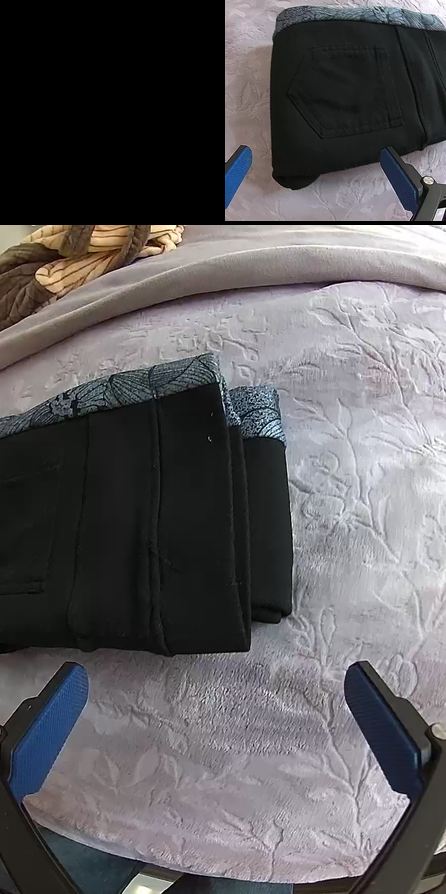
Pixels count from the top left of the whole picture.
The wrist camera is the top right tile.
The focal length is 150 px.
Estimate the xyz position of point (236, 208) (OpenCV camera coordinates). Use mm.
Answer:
(-152, 165, 175)

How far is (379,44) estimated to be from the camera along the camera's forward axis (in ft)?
0.569

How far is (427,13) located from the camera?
9.90 inches

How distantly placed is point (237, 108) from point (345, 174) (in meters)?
0.187

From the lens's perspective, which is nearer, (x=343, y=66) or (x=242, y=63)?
(x=343, y=66)

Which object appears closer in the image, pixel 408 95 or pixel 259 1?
pixel 408 95

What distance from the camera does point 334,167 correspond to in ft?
0.497

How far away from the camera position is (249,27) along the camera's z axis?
215 mm

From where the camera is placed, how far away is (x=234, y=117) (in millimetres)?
202

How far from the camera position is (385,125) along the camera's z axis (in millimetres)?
166

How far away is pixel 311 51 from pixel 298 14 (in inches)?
2.19

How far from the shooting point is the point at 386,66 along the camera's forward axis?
173mm

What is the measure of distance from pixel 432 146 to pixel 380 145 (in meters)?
0.125

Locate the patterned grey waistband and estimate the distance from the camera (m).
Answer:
[353, 14], 0.165 m

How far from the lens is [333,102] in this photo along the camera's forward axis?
0.156 meters

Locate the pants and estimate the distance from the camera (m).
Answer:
[359,91], 0.164 m

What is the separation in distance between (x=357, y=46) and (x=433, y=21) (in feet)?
0.491

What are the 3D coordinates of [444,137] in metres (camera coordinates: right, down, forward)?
(0.155, 0.040, 0.175)
